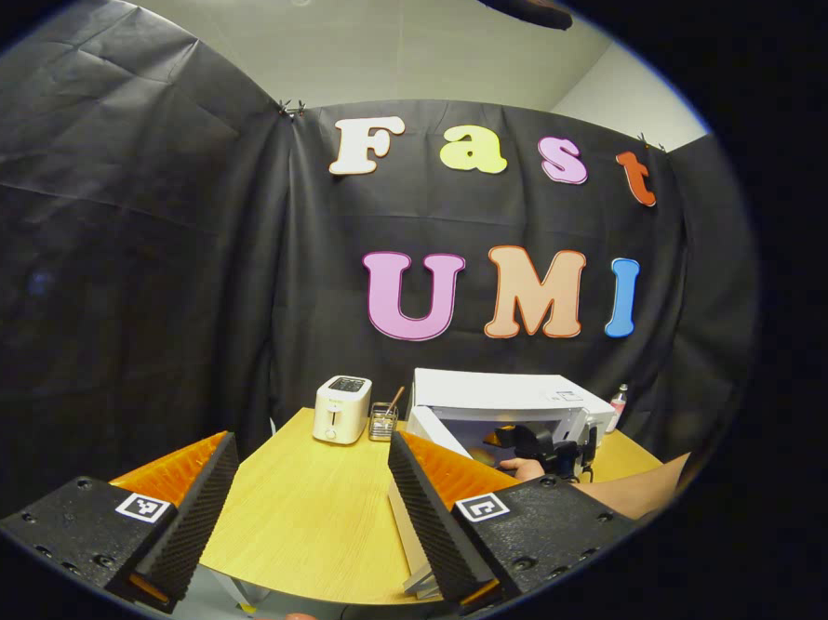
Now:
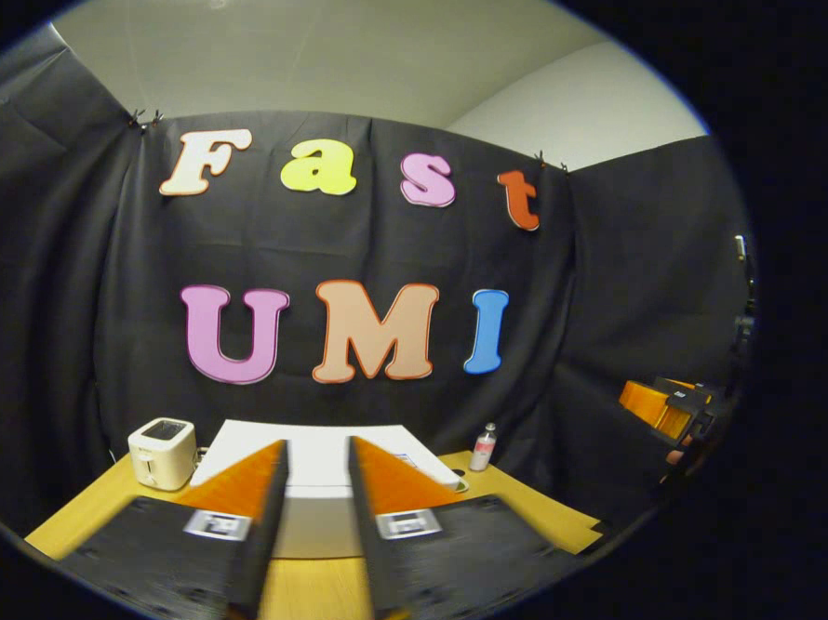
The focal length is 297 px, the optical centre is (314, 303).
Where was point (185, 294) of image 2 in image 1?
[367, 260]
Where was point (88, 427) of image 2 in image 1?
[257, 390]
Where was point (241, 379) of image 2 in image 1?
[418, 336]
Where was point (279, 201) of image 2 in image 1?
[444, 178]
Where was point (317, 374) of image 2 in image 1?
[488, 329]
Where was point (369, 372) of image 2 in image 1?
[530, 329]
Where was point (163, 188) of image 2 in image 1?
[332, 168]
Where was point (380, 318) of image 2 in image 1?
[541, 279]
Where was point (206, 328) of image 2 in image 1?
[387, 290]
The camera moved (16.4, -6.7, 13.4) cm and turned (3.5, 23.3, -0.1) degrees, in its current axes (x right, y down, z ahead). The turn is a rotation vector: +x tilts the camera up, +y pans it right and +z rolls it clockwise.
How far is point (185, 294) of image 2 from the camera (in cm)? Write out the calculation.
Match in image 1: (367, 260)
Lens distortion: too large to triangulate
Estimated depth ≈ 78.5 cm
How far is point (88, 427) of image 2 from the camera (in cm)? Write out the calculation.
Match in image 1: (257, 390)
Lens distortion: too large to triangulate
Estimated depth ≈ 65.1 cm
